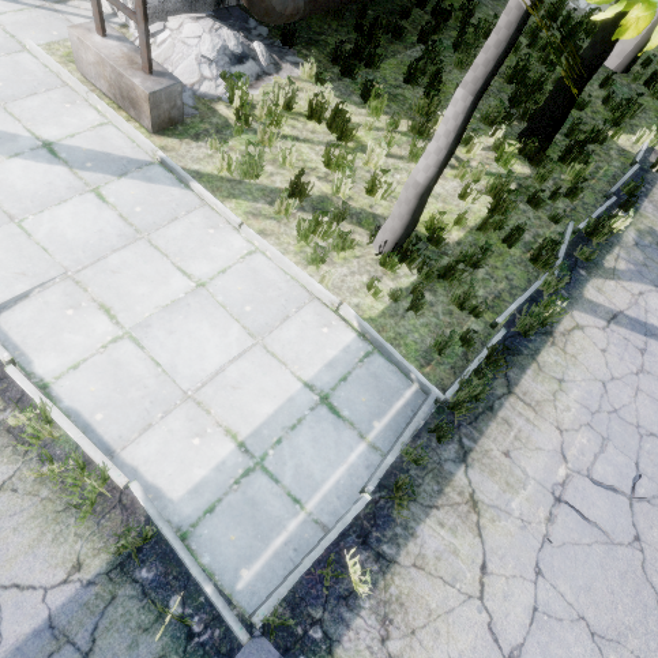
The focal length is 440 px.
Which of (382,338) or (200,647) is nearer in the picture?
(200,647)

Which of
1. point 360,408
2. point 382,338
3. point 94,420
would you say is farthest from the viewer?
point 382,338

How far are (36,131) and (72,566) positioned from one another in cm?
556

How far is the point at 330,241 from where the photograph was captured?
6.12m

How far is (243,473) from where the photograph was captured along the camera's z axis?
410 cm

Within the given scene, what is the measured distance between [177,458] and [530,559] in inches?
145

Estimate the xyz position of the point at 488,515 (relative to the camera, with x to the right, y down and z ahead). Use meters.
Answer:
(1.65, 1.96, 4.51)

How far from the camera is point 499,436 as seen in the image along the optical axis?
507 centimetres

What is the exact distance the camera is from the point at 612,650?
407cm

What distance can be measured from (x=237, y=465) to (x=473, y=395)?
2.84 metres

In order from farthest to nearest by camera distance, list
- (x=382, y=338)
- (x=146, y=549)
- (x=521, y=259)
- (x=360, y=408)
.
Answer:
1. (x=521, y=259)
2. (x=382, y=338)
3. (x=360, y=408)
4. (x=146, y=549)

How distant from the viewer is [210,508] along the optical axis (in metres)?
3.85

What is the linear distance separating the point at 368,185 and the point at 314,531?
4913mm

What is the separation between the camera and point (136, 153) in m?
6.13

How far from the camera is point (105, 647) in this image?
3105 mm

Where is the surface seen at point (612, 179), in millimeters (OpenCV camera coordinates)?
(5407, -2828, 8924)

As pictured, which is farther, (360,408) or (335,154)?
(335,154)

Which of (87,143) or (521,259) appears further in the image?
(521,259)

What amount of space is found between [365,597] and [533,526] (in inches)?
79.0

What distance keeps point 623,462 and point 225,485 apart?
4.65 metres

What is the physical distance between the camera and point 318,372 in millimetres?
4932

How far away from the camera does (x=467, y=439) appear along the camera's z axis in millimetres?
4946

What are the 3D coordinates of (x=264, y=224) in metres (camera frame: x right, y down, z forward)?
(-0.89, -1.40, 6.00)
